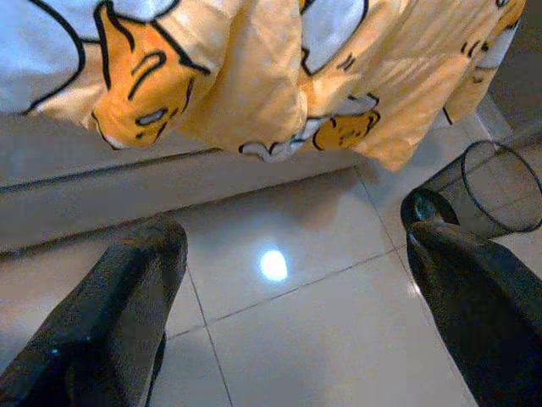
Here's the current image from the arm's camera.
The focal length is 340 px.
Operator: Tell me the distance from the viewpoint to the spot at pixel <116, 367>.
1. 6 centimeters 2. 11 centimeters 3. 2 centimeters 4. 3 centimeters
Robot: 1. 6 centimeters
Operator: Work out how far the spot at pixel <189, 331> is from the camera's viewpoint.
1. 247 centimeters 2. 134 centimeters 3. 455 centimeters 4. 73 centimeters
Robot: 4. 73 centimeters
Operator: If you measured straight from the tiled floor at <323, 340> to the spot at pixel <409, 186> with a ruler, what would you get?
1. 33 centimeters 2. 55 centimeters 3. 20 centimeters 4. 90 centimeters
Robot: 2. 55 centimeters
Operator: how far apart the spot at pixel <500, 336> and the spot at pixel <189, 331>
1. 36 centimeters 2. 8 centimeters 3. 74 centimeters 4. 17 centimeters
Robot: 3. 74 centimeters
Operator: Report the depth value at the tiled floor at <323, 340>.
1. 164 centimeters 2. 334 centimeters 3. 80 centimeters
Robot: 3. 80 centimeters
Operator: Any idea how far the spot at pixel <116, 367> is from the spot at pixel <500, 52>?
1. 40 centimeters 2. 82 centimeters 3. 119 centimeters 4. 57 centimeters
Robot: 2. 82 centimeters
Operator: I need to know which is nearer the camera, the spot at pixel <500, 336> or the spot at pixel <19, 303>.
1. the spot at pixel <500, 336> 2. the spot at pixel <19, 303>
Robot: 1. the spot at pixel <500, 336>
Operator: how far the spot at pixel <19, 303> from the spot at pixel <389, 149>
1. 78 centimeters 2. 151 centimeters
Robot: 1. 78 centimeters
